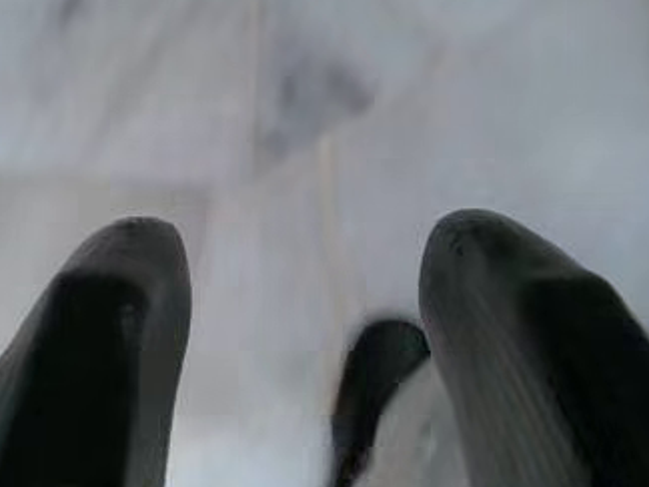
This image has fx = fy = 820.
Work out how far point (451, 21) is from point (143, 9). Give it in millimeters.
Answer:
Around 272mm
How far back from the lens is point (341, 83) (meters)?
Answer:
Around 0.695m
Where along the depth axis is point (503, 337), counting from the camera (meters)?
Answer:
Around 0.079m
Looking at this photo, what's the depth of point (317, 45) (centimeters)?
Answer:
Around 69.7cm
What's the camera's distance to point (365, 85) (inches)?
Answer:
Around 27.3in
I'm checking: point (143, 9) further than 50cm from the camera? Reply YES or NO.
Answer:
YES
